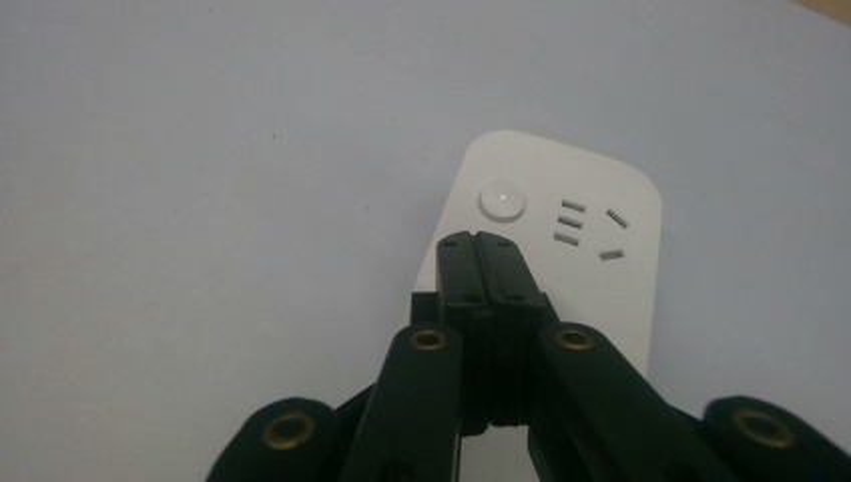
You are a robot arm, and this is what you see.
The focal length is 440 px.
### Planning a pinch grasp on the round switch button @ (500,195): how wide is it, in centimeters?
around 1.3 centimeters

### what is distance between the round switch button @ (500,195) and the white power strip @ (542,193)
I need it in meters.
around 0.014 meters

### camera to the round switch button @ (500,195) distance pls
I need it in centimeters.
around 13.5 centimeters

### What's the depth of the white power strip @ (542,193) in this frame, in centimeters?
around 13.9 centimeters

